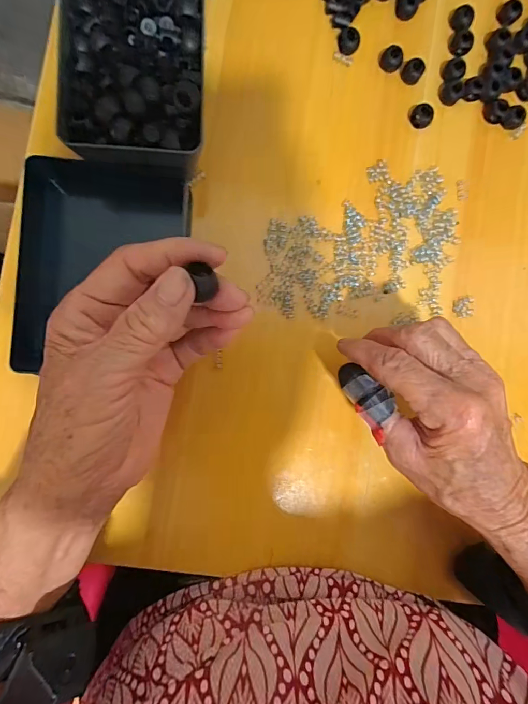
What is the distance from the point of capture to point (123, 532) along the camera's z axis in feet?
0.915

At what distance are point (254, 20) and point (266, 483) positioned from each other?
1.202 ft

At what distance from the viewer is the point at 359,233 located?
12.01 inches

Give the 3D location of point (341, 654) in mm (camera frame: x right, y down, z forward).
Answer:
(47, 183, 230)

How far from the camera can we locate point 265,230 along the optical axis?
0.979 ft

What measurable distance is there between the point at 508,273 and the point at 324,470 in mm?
225

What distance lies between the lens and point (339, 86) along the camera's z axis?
0.309 metres

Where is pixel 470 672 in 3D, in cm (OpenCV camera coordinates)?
(11.8, 18.3, 21.7)

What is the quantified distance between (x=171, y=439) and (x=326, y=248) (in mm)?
190

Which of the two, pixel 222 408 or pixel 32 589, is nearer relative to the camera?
pixel 32 589

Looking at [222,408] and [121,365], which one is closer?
[121,365]

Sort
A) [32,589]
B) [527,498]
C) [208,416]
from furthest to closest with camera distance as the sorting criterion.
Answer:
[208,416], [527,498], [32,589]

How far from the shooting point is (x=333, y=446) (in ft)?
0.982

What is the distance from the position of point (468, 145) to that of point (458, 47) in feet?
0.272

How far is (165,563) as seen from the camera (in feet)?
0.934

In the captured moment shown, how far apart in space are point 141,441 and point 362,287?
0.664 feet

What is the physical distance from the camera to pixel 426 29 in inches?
12.54

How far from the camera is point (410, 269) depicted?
0.309m

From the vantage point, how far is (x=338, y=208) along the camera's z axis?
30.5cm

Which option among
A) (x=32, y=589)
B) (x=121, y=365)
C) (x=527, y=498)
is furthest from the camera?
(x=527, y=498)

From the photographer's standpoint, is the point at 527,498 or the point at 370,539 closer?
the point at 527,498

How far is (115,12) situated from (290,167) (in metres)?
0.148

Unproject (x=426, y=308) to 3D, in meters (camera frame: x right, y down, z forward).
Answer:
(0.132, -0.035, 0.309)
